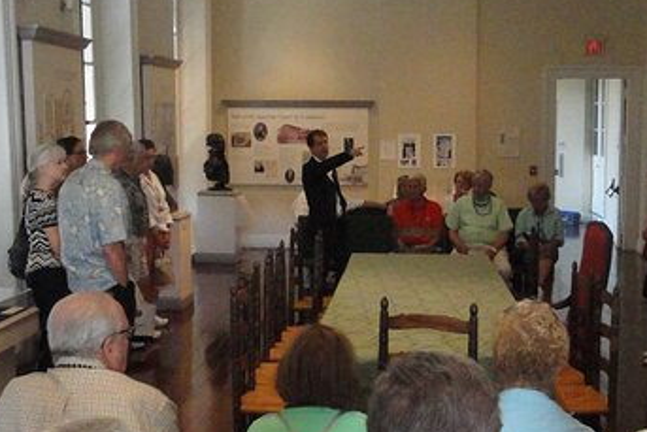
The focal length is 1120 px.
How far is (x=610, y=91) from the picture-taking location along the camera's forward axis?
56.0ft

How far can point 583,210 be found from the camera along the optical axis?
19.7m

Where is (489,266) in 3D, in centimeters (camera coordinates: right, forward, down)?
(103, 690, 32)

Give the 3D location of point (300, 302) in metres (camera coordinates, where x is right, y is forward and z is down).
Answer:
(-0.13, 6.67, 0.52)

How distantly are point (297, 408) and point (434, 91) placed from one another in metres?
11.1

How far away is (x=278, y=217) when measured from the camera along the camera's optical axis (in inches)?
568

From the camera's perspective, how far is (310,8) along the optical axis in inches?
555

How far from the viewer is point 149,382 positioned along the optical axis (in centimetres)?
711

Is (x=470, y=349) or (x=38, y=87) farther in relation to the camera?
(x=38, y=87)

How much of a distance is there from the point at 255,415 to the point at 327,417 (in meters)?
1.17

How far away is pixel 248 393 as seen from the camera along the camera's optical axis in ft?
14.0

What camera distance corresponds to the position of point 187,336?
8.71 m

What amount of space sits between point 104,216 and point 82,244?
21cm

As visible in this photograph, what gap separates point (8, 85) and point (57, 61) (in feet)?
2.62

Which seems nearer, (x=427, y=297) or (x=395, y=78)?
(x=427, y=297)

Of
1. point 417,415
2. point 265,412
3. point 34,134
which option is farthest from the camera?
point 34,134

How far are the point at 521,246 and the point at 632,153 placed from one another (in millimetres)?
5563

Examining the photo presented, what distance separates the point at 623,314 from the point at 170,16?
18.0ft

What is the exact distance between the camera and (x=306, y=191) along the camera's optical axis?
33.3ft

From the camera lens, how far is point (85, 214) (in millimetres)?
5935

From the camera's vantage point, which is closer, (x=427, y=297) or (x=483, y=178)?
(x=427, y=297)

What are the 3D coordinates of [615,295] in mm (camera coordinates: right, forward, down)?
(1249, 4703, 338)

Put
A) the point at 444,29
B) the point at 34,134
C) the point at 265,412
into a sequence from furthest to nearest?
the point at 444,29
the point at 34,134
the point at 265,412
